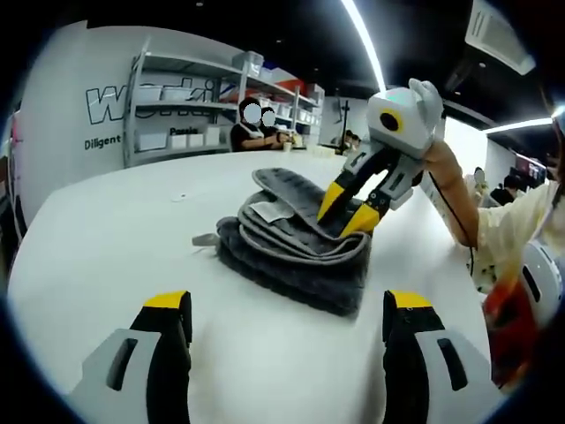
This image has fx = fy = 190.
- the surface at (320, 351) distance from lens: 4.4in
- range to the surface at (169, 276): 6.4in
- the surface at (361, 78) depth estimate: 144.8in
- the surface at (190, 234)-to-surface at (197, 108) depth gap: 77.5in
- the surface at (165, 226) depth value: 9.8in
- distance camera to the surface at (216, 149): 100.6in
